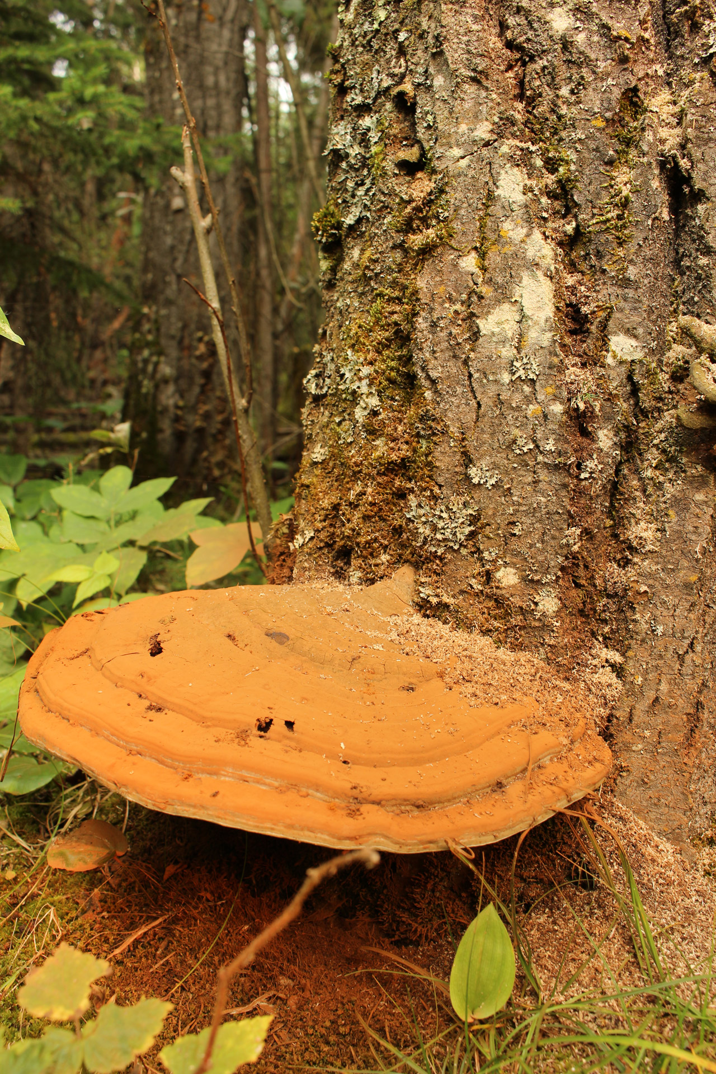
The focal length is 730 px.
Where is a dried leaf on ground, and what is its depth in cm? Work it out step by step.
Pixel: (86, 846)
Edges: (47, 859), (122, 835)
Size in the image = √((122 - 47)² + (859 - 835)²) = 79 px
Real size ≈ 6.0 cm
Depth = focal length × real size / size in the image = 730 × 6.0 / 79 = 55.4 cm
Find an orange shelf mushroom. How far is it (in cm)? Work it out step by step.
Pixel: (298, 719)
Edges: (28, 671), (603, 775)
Size in the image = √((603 - 28)² + (775 - 671)²) = 584 px
Real size ≈ 34.6 cm
Depth = focal length × real size / size in the image = 730 × 34.6 / 584 = 43.2 cm
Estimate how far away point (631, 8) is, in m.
0.520
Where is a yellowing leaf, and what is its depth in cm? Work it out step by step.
Pixel: (61, 984)
Edges: (26, 1009), (102, 958)
Size in the image = √((102 - 26)² + (1009 - 958)²) = 92 px
Real size ≈ 4.4 cm
Depth = focal length × real size / size in the image = 730 × 4.4 / 92 = 34.9 cm
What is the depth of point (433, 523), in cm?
56.8
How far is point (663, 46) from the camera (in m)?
0.526
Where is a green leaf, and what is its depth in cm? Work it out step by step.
Pixel: (482, 967)
Edges: (472, 1020), (491, 903)
Size in the image = √((491 - 472)² + (1020 - 903)²) = 119 px
Real size ≈ 7.0 cm
Depth = focal length × real size / size in the image = 730 × 7.0 / 119 = 42.9 cm
